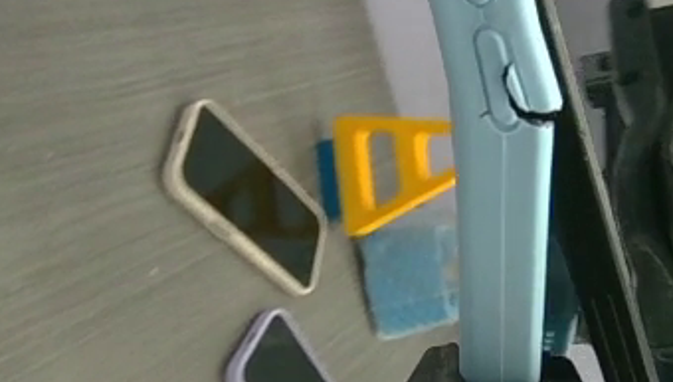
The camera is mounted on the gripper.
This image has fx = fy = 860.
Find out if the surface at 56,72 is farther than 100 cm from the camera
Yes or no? No.
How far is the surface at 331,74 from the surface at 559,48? It's about 67.3 cm.
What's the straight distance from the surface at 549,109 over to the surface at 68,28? Somewhere around 47.8 cm.
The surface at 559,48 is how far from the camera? Approximately 10.4 cm.
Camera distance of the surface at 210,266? About 59.0 cm from the camera.
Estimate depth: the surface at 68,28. I'd estimate 53.7 cm.
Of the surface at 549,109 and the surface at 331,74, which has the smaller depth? The surface at 549,109 is nearer the lens.
